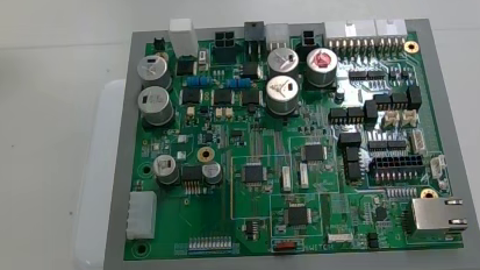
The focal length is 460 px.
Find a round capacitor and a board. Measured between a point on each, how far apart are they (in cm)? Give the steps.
Round capacitor: at (321, 66), depth ≈ 25.7 cm
Board: at (272, 183), depth ≈ 24.5 cm
Difference across the image ≈ 7.1 cm
Depth difference = 25.7 − 24.5 = 1.2 cm
Straight-line distance = √(difference across the image² + depth difference²) = √(7.1² + 1.2²) = 7.2 cm
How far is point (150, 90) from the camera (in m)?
0.254
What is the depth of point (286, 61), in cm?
26.0
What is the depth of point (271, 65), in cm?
25.9
